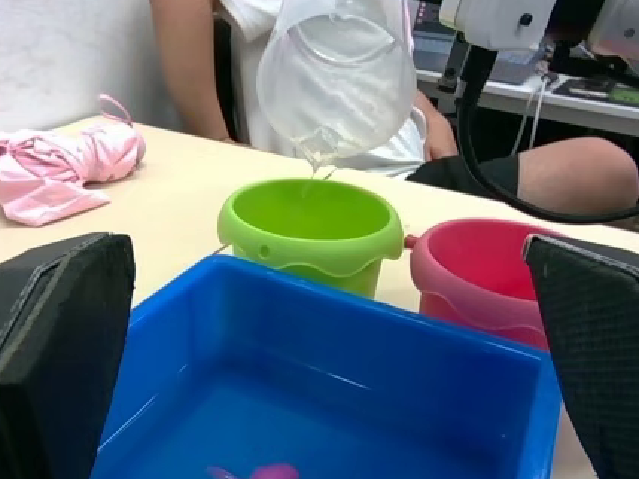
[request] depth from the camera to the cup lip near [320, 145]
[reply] roughly 42 centimeters
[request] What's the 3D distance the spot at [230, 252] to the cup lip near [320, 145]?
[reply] roughly 12 centimeters
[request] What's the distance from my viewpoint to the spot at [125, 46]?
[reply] roughly 93 centimeters
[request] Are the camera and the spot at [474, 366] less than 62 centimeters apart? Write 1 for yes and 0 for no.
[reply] 1
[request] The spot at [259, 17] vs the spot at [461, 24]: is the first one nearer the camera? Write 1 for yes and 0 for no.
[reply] 0
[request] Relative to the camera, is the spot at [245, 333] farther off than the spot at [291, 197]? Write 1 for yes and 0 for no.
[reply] 0
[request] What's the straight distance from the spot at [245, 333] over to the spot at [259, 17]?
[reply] roughly 74 centimeters
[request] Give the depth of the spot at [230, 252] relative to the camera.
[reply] roughly 48 centimeters
